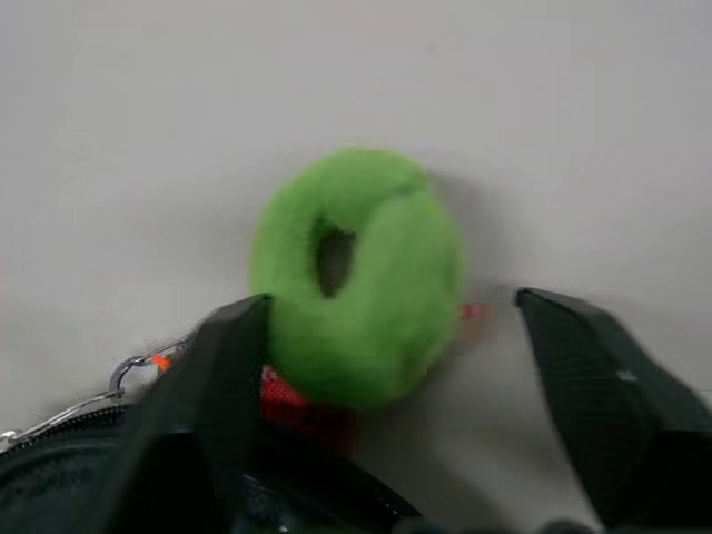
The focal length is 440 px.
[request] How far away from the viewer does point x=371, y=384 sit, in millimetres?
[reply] Its depth is about 86 millimetres.
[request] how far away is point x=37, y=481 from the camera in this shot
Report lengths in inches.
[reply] Approximately 4.0 inches.
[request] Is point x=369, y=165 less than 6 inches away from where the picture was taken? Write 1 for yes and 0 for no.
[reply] 1
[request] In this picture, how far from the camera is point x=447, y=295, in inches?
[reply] Somewhere near 3.5 inches.
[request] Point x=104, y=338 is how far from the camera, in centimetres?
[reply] I'd estimate 13.8 centimetres.
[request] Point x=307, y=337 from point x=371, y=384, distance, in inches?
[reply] I'd say 0.6 inches.
